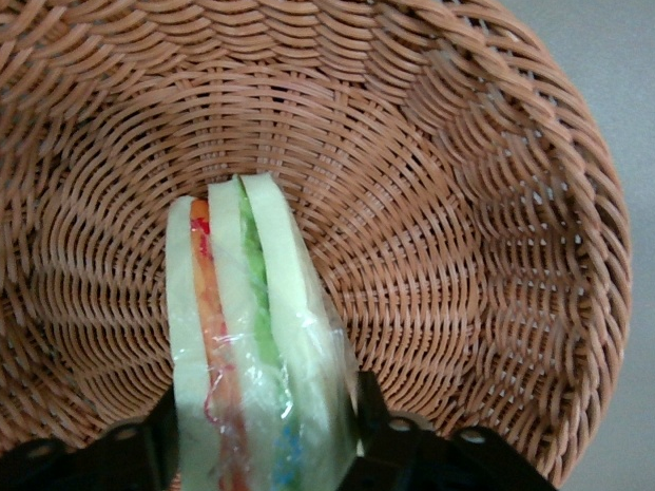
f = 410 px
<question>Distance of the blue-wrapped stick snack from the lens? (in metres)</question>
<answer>no blue-wrapped stick snack in this image</answer>
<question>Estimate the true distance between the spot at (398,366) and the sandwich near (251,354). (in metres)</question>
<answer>0.096</answer>
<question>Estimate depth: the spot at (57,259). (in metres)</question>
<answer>0.190</answer>
